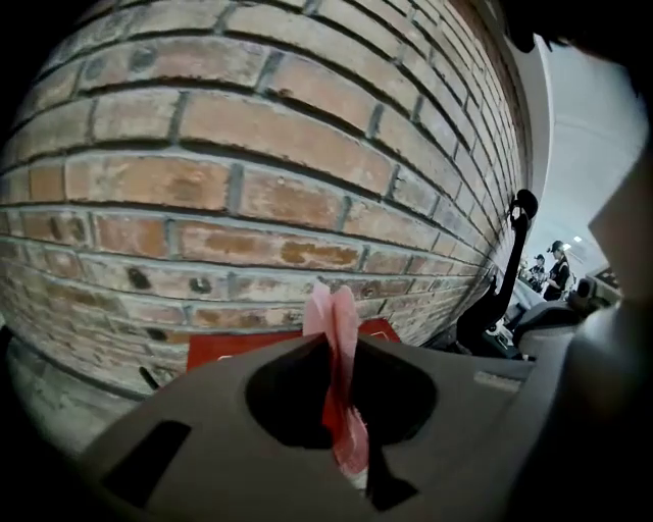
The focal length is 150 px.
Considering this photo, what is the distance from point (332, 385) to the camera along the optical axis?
0.316 ft

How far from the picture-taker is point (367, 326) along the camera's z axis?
0.936ft

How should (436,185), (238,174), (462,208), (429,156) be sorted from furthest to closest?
(462,208) → (436,185) → (429,156) → (238,174)

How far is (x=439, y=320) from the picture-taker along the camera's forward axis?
28.52 inches

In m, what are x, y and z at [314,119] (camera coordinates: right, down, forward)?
(-0.014, -0.135, 0.118)

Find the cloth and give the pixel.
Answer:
[336,331]

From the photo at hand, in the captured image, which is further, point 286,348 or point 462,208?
point 462,208

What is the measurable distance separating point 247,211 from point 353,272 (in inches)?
6.82

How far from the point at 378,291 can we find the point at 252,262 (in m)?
0.234

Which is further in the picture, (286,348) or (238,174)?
(238,174)

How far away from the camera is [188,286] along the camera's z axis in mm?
149

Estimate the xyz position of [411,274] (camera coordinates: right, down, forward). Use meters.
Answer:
(0.184, 0.035, 0.320)

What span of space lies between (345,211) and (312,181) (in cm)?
5.4

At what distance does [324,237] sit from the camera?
0.625 feet

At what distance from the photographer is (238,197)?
13.0cm

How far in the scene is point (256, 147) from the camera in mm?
114

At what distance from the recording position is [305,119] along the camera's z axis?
11.6cm

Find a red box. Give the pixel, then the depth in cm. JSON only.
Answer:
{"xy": [230, 350], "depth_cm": 16.2}

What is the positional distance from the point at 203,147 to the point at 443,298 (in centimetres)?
76.6
